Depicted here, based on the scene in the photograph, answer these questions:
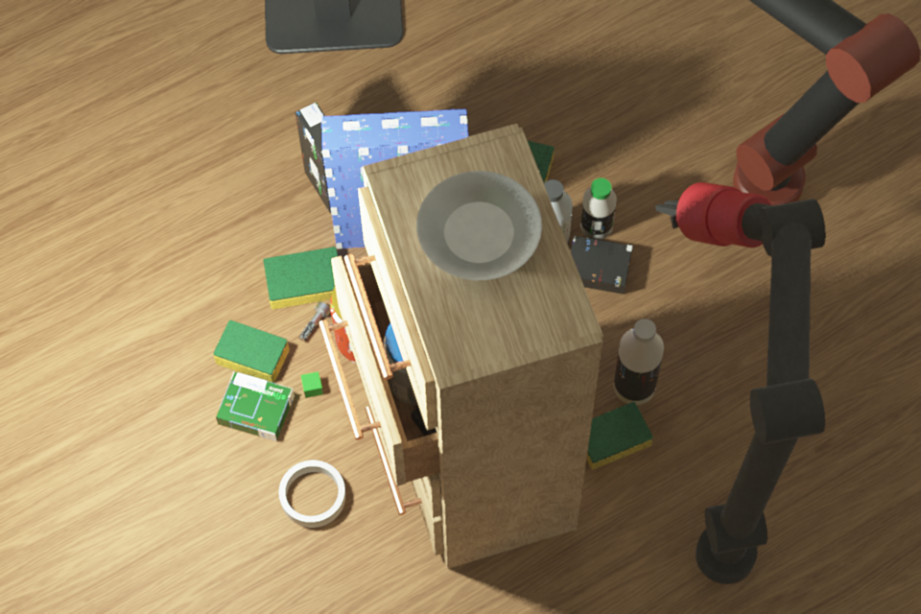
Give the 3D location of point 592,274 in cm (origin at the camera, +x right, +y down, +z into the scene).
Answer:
(19.5, -4.7, 274.5)

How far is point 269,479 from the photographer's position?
2.63 metres

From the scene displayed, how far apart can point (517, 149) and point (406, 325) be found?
0.841 ft

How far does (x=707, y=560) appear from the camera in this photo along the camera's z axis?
2.54 m

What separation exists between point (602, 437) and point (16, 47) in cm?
114.3

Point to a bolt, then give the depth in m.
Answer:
(319,313), 2.734 m

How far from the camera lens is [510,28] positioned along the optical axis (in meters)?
2.98

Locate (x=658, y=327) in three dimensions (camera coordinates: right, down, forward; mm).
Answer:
(292, 30, 2737)

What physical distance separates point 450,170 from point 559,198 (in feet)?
1.77

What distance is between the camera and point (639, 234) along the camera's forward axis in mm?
2808

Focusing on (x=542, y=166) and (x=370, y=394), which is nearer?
(x=370, y=394)

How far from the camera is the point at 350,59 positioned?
2955 mm

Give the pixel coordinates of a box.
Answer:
[254, 406]

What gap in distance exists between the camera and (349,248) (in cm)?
280.1

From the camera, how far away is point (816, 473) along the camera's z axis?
8.635ft

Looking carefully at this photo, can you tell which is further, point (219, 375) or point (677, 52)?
point (677, 52)

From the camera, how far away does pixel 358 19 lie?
9.768 ft

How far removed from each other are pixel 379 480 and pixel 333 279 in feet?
1.03

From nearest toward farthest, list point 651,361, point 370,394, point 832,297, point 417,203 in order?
1. point 417,203
2. point 370,394
3. point 651,361
4. point 832,297
